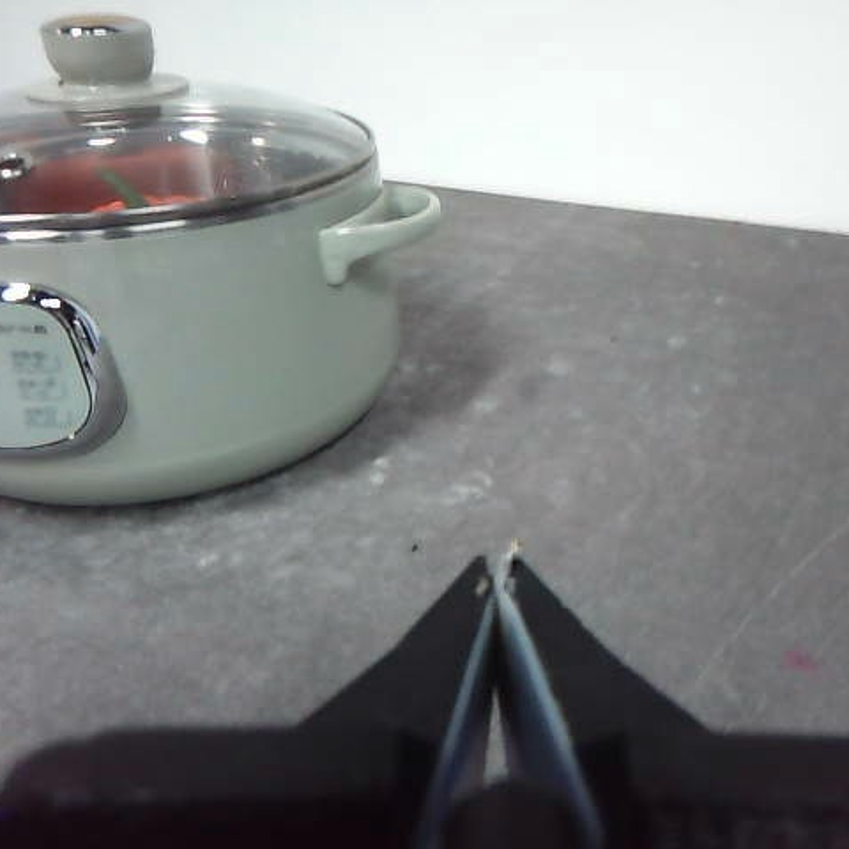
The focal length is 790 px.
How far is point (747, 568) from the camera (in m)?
0.335
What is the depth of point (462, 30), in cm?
74.1
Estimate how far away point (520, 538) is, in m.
0.352
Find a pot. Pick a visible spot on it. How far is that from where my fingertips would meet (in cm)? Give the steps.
Where the fingertips would meet: pixel (496, 575), depth ≈ 13.4 cm
Pot: pixel (184, 354), depth ≈ 31.5 cm
Ahead = object depth − fingertip depth = 31.5 − 13.4 = 18.1 cm
Right of the fingertips ≈ -12.3 cm
Down from the fingertips ≈ -5.2 cm
Distance = √(ahead² + right² + down²) = √(18.1² + (-12.3)² + (-5.2)²) = 22.5 cm
